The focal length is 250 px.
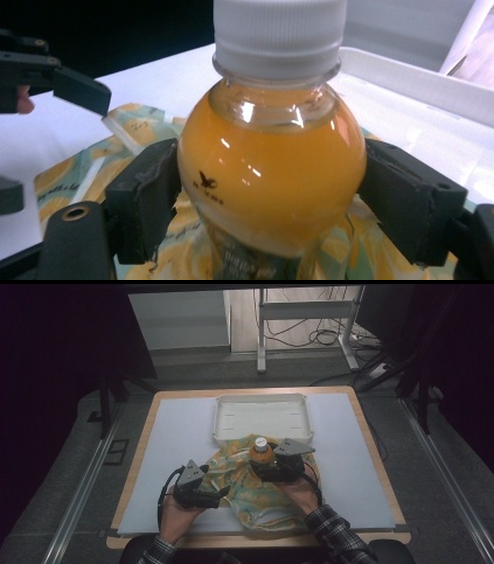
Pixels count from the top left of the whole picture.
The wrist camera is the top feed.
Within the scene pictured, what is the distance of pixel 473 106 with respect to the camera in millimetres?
284

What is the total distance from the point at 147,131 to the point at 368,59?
318mm

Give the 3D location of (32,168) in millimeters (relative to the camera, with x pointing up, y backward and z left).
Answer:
(-28, -243, 207)

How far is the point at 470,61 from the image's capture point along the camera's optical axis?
6.417 feet

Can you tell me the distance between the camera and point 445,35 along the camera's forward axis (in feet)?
4.27

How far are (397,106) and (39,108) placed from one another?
0.46 metres

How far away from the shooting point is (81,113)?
1.025 feet

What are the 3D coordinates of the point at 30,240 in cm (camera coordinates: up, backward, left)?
(-7.5, -18.7, 16.0)

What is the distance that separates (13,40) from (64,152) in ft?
0.40

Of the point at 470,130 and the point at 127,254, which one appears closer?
the point at 127,254

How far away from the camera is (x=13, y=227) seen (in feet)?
0.64

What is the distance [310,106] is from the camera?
0.07m

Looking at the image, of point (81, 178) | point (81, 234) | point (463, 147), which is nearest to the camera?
point (81, 234)

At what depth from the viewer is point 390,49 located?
1.51 metres

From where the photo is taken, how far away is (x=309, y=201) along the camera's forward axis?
0.205 ft

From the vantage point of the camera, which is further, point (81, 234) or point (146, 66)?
point (146, 66)

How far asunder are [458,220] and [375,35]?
1.76 meters
